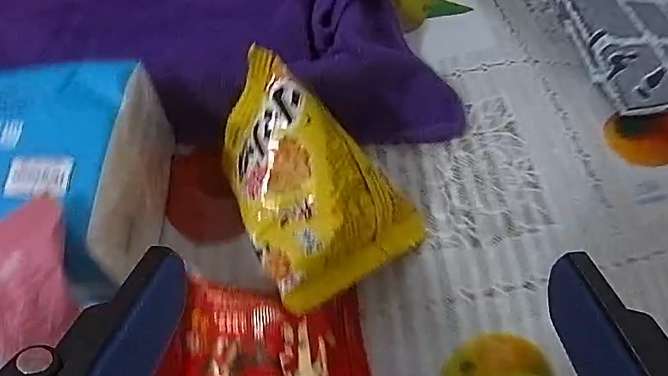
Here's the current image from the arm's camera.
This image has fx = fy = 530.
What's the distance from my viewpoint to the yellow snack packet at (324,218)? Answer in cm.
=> 16.3 cm
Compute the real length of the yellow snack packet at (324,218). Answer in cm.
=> 8.0 cm
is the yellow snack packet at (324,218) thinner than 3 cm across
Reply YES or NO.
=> NO
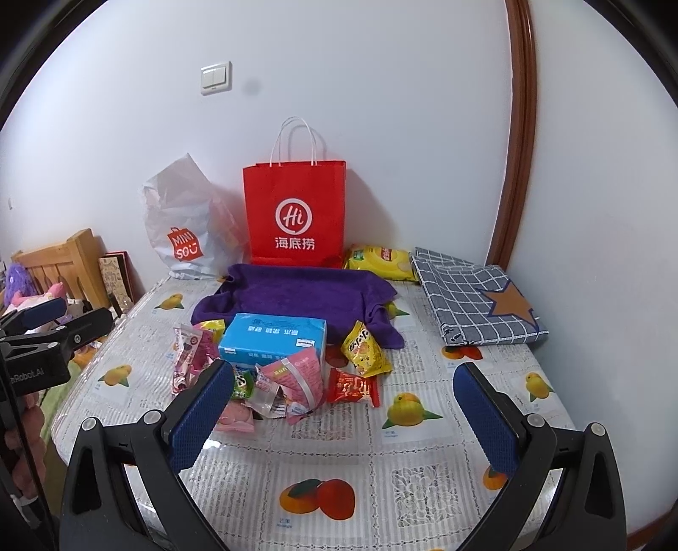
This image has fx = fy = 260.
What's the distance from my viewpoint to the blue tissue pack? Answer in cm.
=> 35.8 cm
